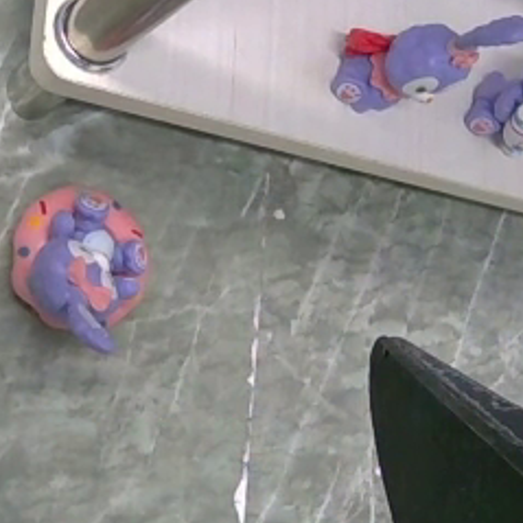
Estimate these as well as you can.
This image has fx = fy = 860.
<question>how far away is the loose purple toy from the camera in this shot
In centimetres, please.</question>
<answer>32.1</answer>
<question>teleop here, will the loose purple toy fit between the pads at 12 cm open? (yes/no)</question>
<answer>yes</answer>
